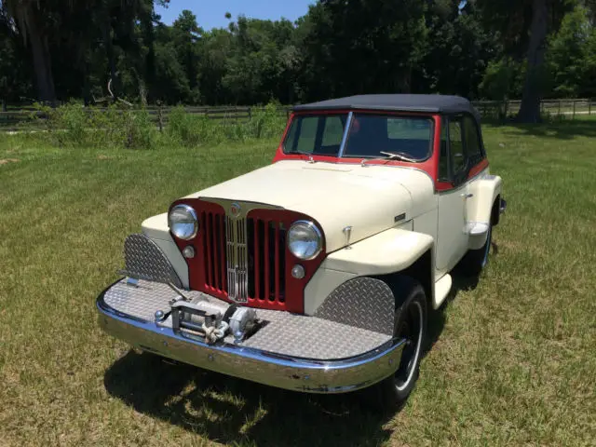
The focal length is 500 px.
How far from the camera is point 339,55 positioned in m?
38.9

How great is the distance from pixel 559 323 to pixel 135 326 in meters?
3.32

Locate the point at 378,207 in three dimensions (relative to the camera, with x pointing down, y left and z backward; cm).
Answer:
(-10, -51, -315)

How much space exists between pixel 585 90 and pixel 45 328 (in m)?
45.0

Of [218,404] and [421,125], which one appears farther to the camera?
[421,125]

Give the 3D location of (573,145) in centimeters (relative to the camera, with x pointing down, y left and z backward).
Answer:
(-251, -887, -1606)

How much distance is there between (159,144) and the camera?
49.1ft

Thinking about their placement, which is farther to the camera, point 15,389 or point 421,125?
point 421,125

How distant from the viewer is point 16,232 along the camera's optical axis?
6.41 m

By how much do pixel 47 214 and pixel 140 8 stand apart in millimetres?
23287

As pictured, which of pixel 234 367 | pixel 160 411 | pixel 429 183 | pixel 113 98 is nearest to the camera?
pixel 234 367

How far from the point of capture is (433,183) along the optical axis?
146 inches

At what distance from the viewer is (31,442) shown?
8.95ft

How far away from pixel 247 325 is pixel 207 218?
74 cm

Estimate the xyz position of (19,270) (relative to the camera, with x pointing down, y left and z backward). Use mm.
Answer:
(481, 2855, -5102)

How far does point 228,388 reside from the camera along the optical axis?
127 inches

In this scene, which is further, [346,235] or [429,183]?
[429,183]

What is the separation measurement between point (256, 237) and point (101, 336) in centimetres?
180

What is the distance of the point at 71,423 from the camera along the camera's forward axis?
9.44ft

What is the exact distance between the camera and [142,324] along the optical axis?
8.98 feet

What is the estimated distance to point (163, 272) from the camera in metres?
3.25

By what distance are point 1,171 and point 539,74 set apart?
21.5 metres

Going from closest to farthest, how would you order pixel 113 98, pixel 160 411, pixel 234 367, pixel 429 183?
pixel 234 367
pixel 160 411
pixel 429 183
pixel 113 98
